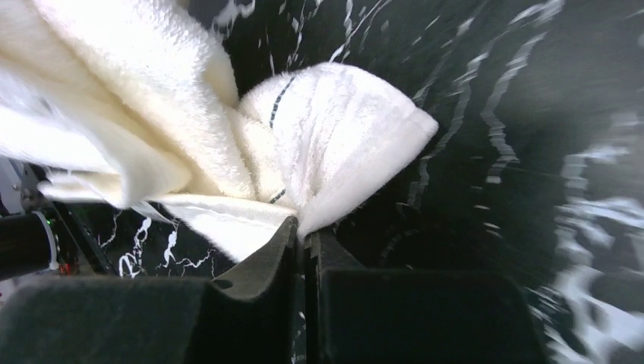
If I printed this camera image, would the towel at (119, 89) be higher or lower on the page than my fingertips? higher
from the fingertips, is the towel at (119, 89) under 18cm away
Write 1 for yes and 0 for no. 1
